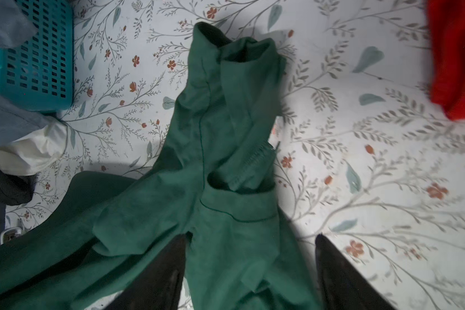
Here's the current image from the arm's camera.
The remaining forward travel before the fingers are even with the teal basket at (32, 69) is 9.7in.
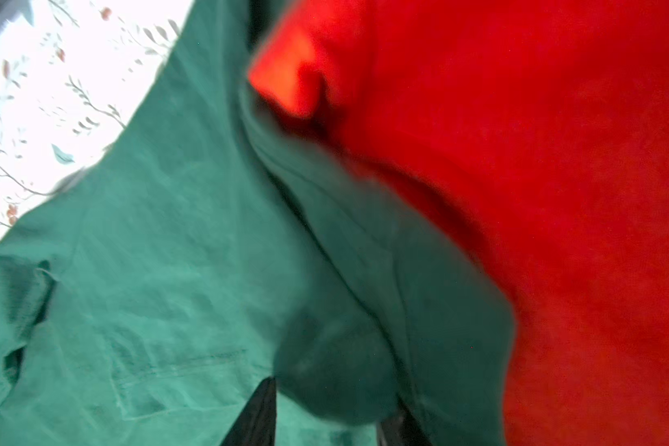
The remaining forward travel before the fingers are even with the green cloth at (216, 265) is 1.9in.
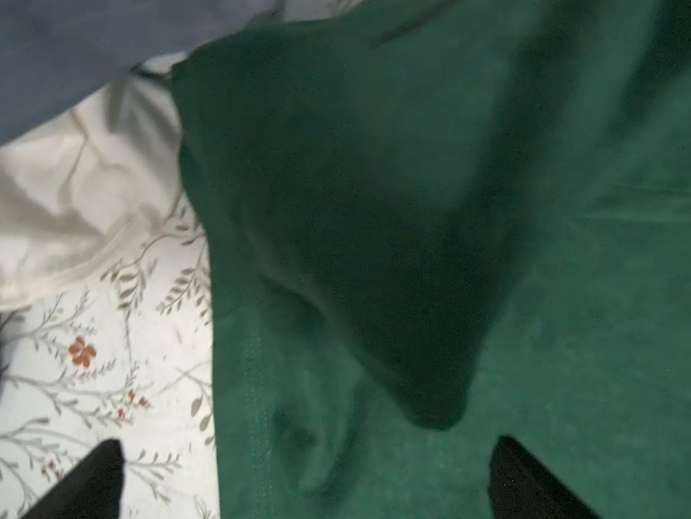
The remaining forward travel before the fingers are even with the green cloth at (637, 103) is 2.2in.
